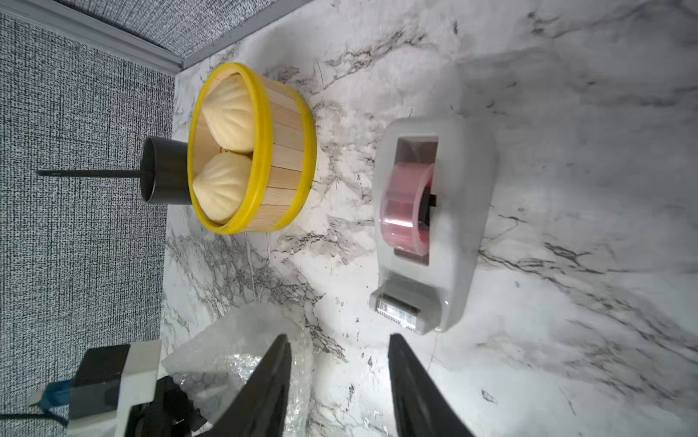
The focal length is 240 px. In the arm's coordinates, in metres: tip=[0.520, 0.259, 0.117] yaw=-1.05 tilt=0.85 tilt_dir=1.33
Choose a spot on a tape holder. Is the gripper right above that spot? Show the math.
Tape holder: at (423, 225)
Spot straight below the gripper: (406, 316)
Gap right in the image ≈ 0.013 m
Gap up in the image ≈ 0.048 m
Image right, in the arm's axes = (cos(yaw), sin(yaw)) = (cos(-1.05), sin(-1.05)) = (0.498, -0.867)
Image up, in the arm's axes = (-sin(yaw), cos(yaw)) = (0.867, 0.498)
Move = gap right * image right + gap up * image up = 0.013 * (0.498, -0.867) + 0.048 * (0.867, 0.498) = (0.048, 0.013) m
Goal = tip + move = (0.520, 0.259) + (0.048, 0.013) = (0.568, 0.272) m
Length of the move = sqrt(0.048^2 + 0.013^2) = 0.050 m
Lined up (within 0.02 m)? 0.050 >= 0.02, so no
